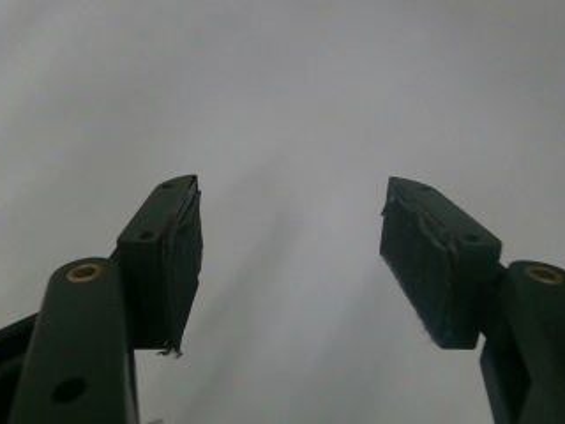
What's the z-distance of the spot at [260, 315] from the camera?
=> 16.0 cm
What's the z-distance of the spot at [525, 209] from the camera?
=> 19.2 cm
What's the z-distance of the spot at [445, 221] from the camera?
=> 8.6 cm
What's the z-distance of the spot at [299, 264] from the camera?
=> 16.8 cm
